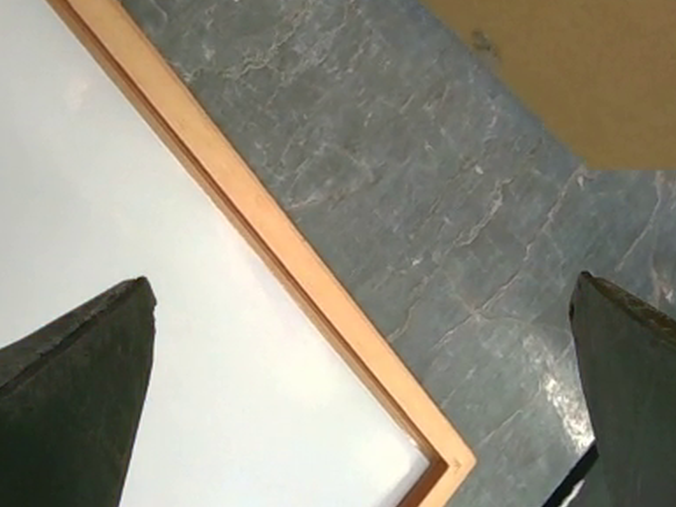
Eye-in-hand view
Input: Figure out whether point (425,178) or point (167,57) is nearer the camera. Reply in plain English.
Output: Point (167,57), it seems.
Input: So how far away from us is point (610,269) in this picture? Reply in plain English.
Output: It's about 18.2 in away.
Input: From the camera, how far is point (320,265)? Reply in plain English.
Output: Somewhere near 13.2 in.
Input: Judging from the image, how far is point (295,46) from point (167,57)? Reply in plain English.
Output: About 2.3 in apart.
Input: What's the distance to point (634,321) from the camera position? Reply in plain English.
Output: Roughly 4.7 in.
